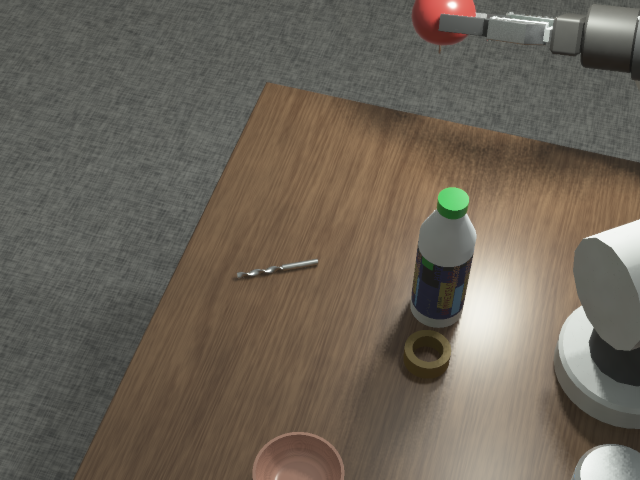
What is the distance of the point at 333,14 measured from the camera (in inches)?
98.65

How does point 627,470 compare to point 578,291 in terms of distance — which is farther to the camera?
point 578,291

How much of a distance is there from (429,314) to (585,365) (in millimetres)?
168

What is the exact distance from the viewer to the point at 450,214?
1.09m

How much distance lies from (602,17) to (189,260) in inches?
20.64

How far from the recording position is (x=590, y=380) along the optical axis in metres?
1.13

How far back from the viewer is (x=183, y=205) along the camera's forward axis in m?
2.14

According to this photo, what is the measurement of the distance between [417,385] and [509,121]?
48.38 inches

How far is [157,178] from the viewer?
2182mm

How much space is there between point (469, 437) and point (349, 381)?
134mm

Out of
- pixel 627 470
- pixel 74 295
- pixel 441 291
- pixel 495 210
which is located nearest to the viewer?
pixel 627 470

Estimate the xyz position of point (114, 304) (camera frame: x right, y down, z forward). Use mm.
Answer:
(-358, 112, 1988)

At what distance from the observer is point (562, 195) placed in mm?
1339

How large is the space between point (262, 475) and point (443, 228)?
29.4cm

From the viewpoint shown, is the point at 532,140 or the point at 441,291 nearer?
the point at 441,291

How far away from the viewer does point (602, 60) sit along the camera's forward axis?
4.106 feet

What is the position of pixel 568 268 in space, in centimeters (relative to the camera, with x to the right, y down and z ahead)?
(27.6, 3.2, 126.8)

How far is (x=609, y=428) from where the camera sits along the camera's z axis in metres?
1.14

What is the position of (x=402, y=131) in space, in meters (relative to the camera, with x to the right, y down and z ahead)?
(0.101, -0.133, 1.403)

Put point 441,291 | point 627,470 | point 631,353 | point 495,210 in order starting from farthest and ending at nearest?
point 495,210 > point 441,291 > point 631,353 > point 627,470

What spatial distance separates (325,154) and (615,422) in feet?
1.55

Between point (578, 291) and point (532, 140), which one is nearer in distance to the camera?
point (578, 291)

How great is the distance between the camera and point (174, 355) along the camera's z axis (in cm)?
118.5
